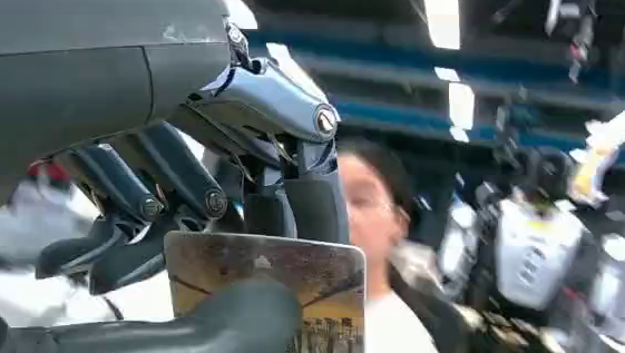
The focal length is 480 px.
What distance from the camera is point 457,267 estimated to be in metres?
1.72

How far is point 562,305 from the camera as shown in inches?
65.24

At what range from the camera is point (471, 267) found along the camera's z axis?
1744mm

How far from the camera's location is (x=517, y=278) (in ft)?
5.36

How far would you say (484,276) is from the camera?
67.75 inches

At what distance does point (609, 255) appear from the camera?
1640mm
